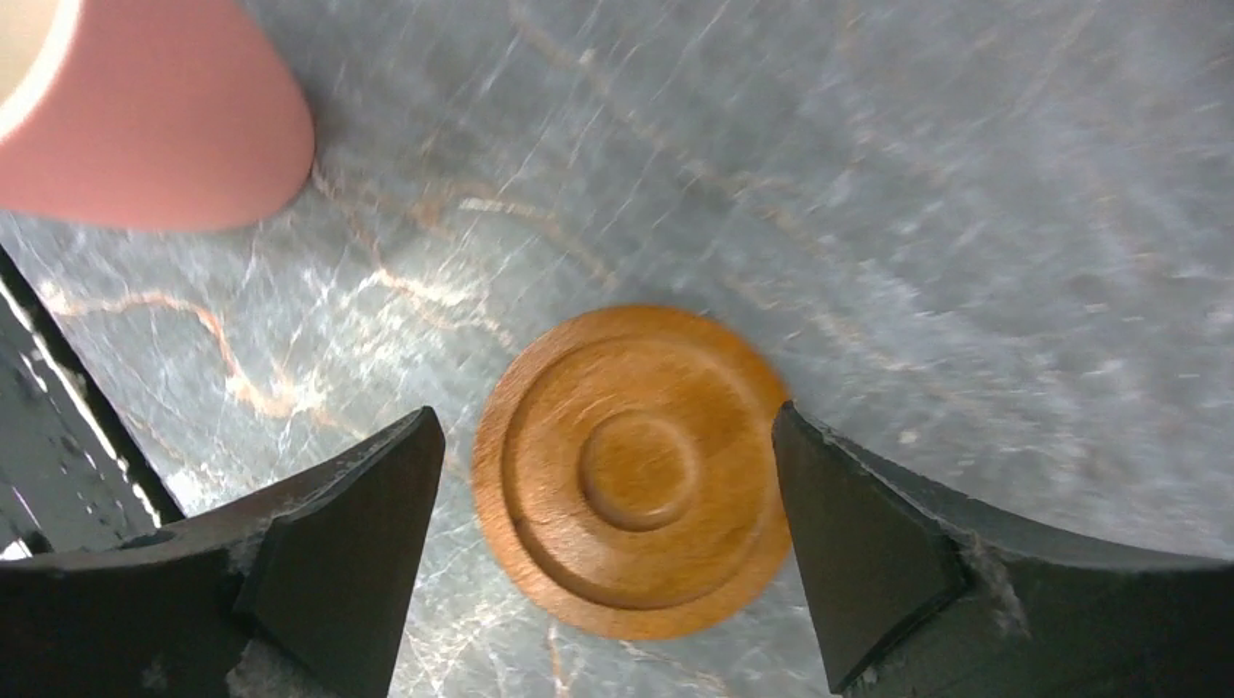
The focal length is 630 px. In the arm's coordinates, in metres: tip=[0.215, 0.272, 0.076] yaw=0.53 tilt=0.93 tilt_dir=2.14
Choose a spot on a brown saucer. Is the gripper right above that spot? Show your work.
Brown saucer: at (623, 461)
Where the gripper would land: (617, 408)
Error right in the picture ≈ 0.002 m
Error up in the picture ≈ -0.019 m
Picture right, in the arm's axes = (cos(yaw), sin(yaw)) = (cos(0.53), sin(0.53)) = (0.863, 0.506)
Picture up, in the arm's axes = (-sin(yaw), cos(yaw)) = (-0.506, 0.863)
Move = error right × picture right + error up × picture up = 0.002 × (0.863, 0.506) + (-0.019) × (-0.506, 0.863) = (0.011, -0.015) m
New position = tip + move = (0.215, 0.272) + (0.011, -0.015) = (0.226, 0.257) m
Distance to move = √(0.011² + (-0.015)²) = 0.019 m
Lined up (within 0.02 m)? 0.019 < 0.02, so yes
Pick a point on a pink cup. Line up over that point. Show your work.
Pink cup: at (156, 124)
Where the gripper would land: (617, 408)
Error right in the picture ≈ -0.103 m
Error up in the picture ≈ 0.069 m
Picture right, in the arm's axes = (cos(yaw), sin(yaw)) = (cos(0.53), sin(0.53)) = (0.863, 0.506)
Picture up, in the arm's axes = (-sin(yaw), cos(yaw)) = (-0.506, 0.863)
Move = error right × picture right + error up × picture up = -0.103 × (0.863, 0.506) + 0.069 × (-0.506, 0.863) = (-0.124, 0.007) m
New position = tip + move = (0.215, 0.272) + (-0.124, 0.007) = (0.091, 0.279) m
Distance to move = √((-0.124)² + 0.007²) = 0.124 m
Already lined up (within 0.02 m)? 0.124 ≥ 0.02, so no
